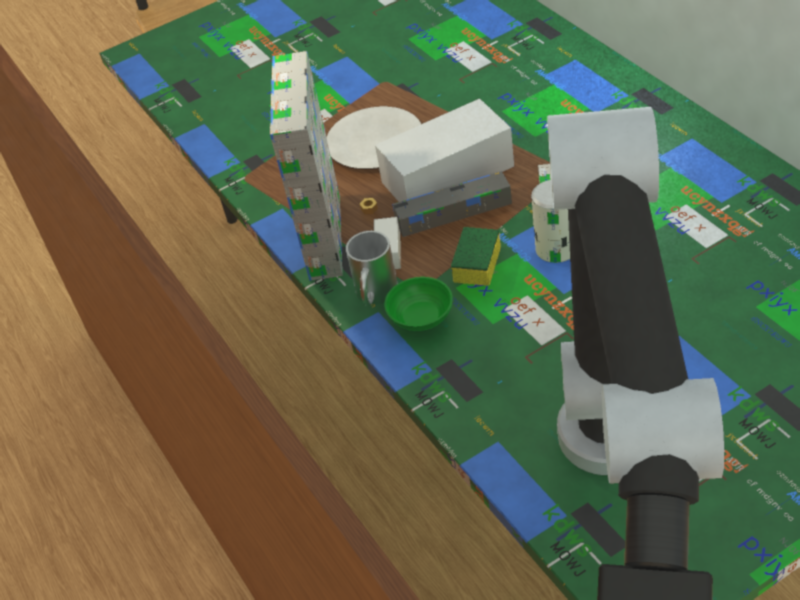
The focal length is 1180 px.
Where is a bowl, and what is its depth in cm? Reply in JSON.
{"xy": [418, 303], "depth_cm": 183.3}
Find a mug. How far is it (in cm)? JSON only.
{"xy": [371, 266], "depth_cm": 179.0}
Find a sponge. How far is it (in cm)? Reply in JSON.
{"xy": [476, 256], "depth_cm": 183.7}
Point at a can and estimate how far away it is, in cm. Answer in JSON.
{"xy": [549, 226], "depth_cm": 180.1}
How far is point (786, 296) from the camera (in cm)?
174.5
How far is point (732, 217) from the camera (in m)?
1.876
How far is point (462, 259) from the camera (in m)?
1.836
